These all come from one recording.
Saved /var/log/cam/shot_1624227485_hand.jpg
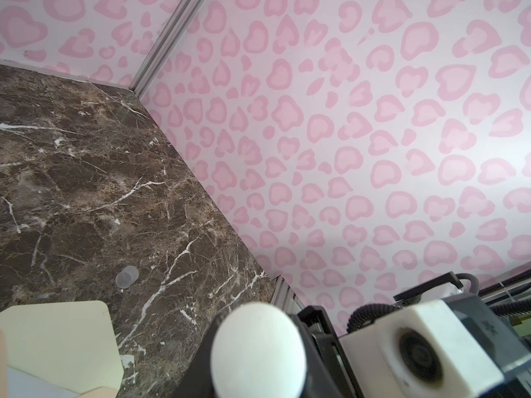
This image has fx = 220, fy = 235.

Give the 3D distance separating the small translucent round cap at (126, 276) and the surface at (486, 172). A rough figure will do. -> About 0.77m.
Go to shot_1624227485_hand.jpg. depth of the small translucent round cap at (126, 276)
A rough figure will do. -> About 0.34m.
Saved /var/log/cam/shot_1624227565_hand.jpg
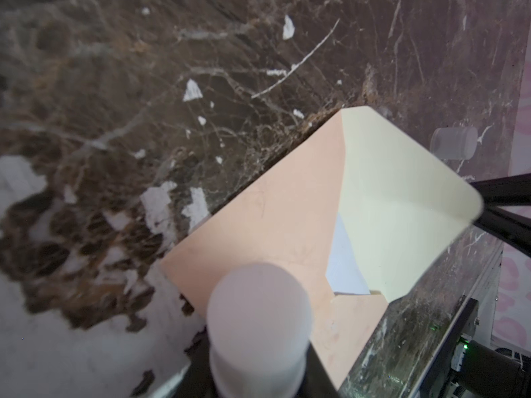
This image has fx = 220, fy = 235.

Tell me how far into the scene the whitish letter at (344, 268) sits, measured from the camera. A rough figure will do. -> About 0.15m.
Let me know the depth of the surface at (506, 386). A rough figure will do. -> About 0.29m.
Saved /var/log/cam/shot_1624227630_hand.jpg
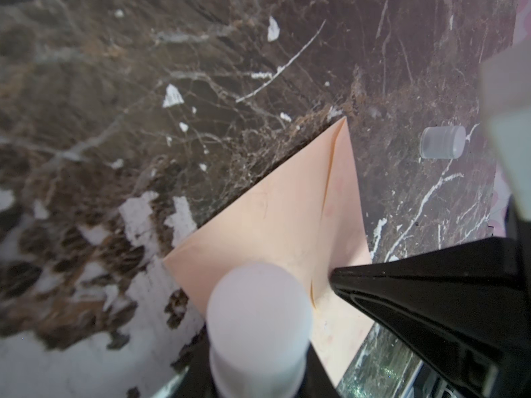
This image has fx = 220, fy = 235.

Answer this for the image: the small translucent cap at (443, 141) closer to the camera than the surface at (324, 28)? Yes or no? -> No.
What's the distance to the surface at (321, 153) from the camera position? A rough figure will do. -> About 0.12m.
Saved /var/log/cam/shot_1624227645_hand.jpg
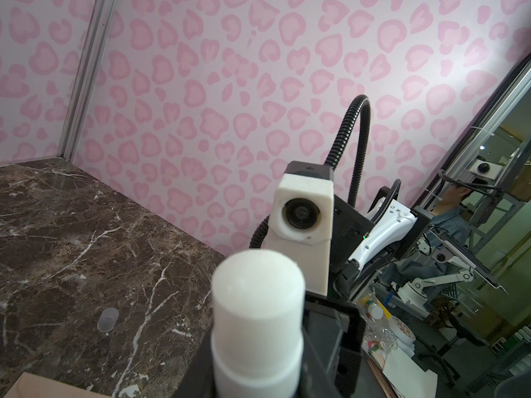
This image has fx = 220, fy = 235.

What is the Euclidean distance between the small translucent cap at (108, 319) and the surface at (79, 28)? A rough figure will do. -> About 0.67m.
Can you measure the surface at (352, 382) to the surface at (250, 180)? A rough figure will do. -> About 0.59m.
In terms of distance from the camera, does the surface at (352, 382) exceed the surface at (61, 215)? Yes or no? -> No.
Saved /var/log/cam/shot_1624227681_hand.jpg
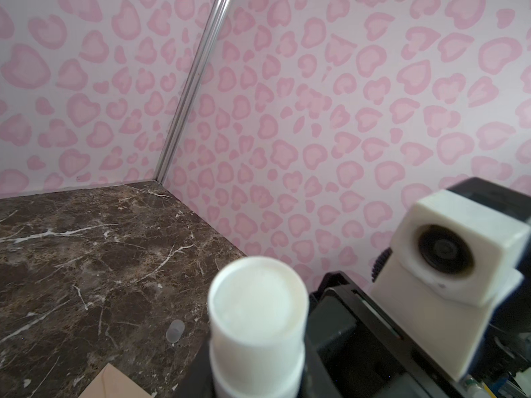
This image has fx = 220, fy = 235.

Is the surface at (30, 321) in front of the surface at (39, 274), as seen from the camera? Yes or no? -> Yes.
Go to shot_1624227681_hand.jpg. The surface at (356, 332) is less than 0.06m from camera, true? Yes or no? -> No.
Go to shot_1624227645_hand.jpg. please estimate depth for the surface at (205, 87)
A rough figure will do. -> About 0.64m.
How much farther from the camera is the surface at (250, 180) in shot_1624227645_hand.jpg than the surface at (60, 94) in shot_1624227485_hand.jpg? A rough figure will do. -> 0.26m.
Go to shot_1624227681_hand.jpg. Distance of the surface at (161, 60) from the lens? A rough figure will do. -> About 0.62m.
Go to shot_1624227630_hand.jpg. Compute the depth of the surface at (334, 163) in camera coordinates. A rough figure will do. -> About 0.13m.
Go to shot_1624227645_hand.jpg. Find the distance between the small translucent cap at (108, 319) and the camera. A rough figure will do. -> About 0.35m.
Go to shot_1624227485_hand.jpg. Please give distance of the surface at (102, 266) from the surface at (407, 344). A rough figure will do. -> About 0.40m.
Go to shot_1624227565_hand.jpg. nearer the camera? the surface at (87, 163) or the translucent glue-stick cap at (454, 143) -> The surface at (87, 163).
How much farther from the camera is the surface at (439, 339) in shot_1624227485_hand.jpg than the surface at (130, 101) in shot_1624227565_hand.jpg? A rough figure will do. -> 0.03m.
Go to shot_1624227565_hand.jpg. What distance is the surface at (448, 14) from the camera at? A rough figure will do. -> About 0.19m.
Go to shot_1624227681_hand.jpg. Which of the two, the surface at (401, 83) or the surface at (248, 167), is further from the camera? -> The surface at (248, 167).
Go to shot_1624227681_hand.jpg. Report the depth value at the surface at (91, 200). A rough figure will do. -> About 0.55m.
